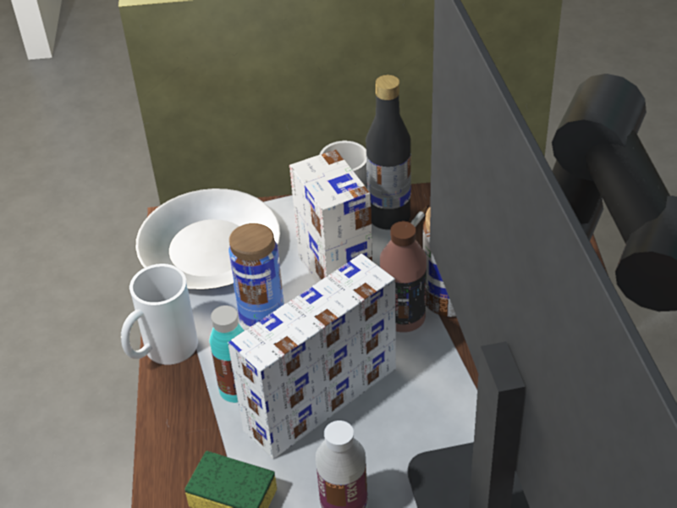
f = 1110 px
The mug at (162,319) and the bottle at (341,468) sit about 0.3 meters from each other.
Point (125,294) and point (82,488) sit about 0.5 meters from each other.
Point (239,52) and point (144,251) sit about 0.3 meters from each other.
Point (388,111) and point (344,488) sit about 0.5 meters from each other.
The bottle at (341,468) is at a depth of 1.2 meters.
